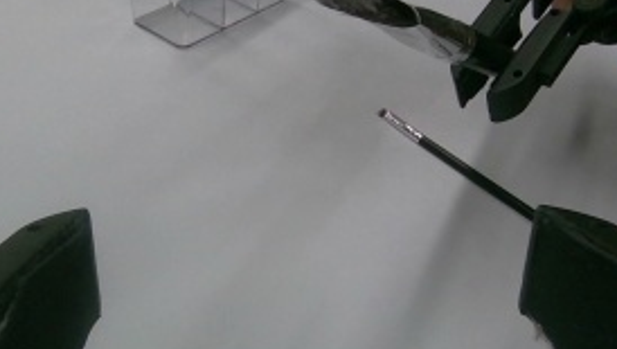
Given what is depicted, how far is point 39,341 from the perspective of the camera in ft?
0.221

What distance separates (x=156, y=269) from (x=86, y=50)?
195 mm

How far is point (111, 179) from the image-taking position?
254 millimetres

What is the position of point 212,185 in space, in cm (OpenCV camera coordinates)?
(-5.3, 0.6, 26.3)

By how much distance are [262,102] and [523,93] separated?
17.4cm

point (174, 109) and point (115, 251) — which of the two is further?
point (174, 109)

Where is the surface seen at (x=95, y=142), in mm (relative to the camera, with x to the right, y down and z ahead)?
(-123, -18, 272)

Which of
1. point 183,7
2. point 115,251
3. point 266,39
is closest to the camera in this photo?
point 115,251

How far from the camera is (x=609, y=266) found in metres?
0.076

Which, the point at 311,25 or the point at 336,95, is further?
the point at 311,25

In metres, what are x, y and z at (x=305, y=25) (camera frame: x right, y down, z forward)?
(-0.004, -0.120, 0.402)

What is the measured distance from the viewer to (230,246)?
23.6 centimetres

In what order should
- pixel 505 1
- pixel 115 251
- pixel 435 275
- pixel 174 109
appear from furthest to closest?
pixel 174 109, pixel 435 275, pixel 115 251, pixel 505 1

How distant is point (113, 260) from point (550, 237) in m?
0.190

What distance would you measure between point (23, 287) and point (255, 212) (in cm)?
19.1

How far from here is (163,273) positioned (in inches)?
8.62

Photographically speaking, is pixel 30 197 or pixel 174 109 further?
pixel 174 109

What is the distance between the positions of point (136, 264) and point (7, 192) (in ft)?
0.272

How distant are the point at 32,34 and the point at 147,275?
23.0 centimetres

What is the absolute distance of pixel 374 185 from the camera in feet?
0.927

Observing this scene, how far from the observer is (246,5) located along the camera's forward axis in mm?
386

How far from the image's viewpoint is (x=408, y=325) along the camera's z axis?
0.729 feet

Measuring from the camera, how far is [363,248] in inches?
9.82
